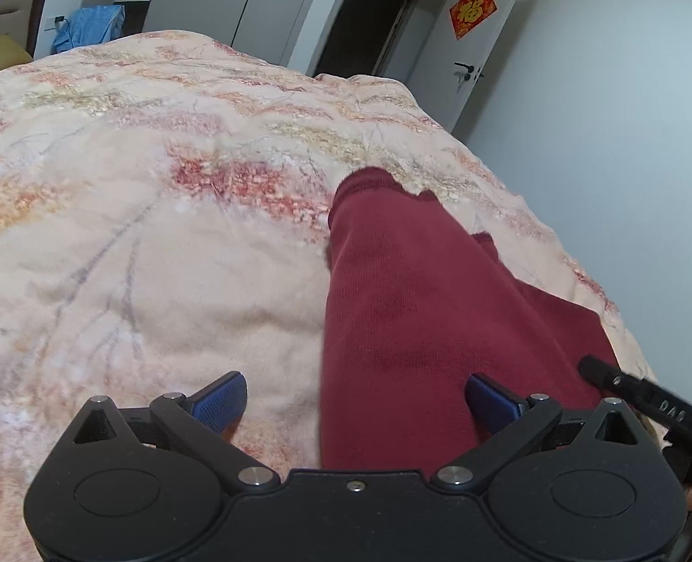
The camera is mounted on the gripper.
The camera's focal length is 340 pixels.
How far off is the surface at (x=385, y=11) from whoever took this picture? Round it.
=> Roughly 318 centimeters
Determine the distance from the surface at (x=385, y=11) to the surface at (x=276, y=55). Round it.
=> Roughly 213 centimeters
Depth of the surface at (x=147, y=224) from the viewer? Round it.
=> Roughly 22 centimeters
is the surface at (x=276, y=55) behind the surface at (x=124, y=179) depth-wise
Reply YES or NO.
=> YES
